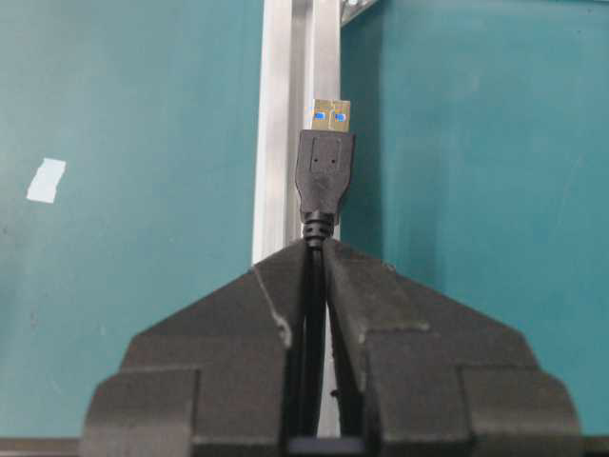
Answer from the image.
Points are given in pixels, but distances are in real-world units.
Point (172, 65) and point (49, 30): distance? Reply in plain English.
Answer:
Looks like 54 mm.
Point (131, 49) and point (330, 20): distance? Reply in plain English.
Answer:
Looks like 86 mm.
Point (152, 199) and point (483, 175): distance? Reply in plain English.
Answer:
Looks like 134 mm.
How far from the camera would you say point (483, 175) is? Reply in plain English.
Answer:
It's about 254 mm away.
